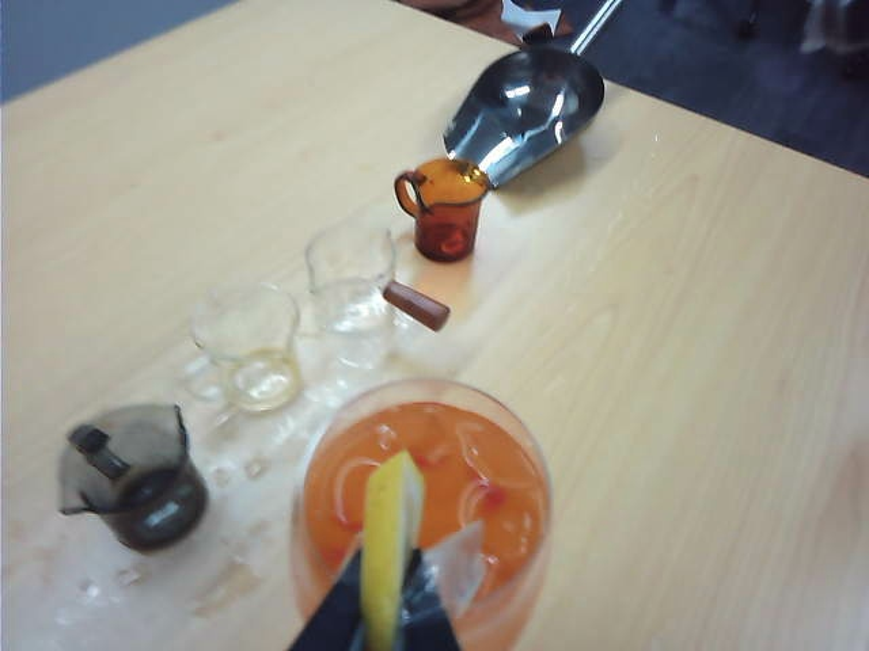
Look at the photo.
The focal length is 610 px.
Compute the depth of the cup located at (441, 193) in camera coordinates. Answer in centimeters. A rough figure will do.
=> Its depth is about 47 centimeters.
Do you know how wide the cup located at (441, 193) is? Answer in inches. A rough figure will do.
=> 2 inches, roughly.
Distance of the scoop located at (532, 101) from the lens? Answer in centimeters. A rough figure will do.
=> Roughly 61 centimeters.
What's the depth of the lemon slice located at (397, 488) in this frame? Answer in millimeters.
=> That's 97 millimeters.
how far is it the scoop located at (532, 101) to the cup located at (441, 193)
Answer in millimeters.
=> About 206 millimeters, straight-line.
